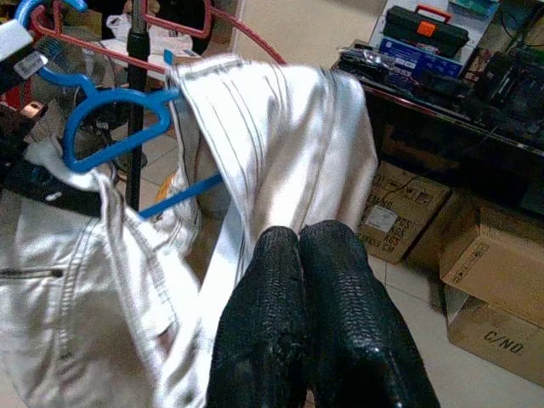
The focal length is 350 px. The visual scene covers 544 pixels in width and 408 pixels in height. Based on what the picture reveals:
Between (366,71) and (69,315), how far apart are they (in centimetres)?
87.1

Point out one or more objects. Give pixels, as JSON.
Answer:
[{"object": "blue hanger", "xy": [111, 127]}]

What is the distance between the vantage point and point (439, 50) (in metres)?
1.080

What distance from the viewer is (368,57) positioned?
3.033 ft

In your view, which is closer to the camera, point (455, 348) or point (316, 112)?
point (316, 112)

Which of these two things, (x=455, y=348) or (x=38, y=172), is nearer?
(x=38, y=172)

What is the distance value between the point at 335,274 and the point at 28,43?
26.7 cm

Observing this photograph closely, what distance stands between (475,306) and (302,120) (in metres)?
1.045

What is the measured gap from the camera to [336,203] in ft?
1.043

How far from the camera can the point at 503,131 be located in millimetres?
798

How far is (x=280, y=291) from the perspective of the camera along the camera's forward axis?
0.209 ft

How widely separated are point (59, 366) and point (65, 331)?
0.038 metres

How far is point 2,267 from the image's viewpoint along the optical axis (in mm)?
275

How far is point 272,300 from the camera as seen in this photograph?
0.203 ft

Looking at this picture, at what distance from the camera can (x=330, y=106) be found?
0.313 meters

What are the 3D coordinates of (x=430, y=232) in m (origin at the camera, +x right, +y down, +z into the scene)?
(0.585, 0.123, 1.255)

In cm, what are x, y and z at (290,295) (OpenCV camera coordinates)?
(0.4, 1.8, 6.4)

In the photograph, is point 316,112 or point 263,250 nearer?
point 263,250
